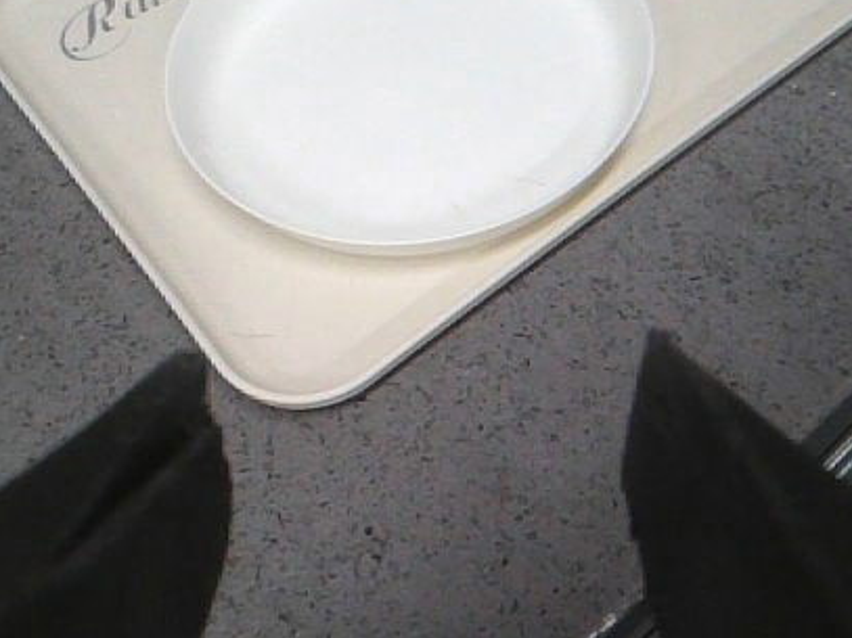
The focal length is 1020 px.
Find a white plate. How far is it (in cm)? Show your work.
Pixel: (413, 65)
Endpoints: (168, 72), (652, 72)
Apparent size = 652 − 168 = 484 px
Physical size ≈ 18.1 cm
Depth = focal length × physical size / apparent size = 1020 × 18.1 / 484 = 38.1 cm
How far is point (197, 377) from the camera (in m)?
0.106
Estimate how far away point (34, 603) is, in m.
0.070
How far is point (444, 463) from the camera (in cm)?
30.7
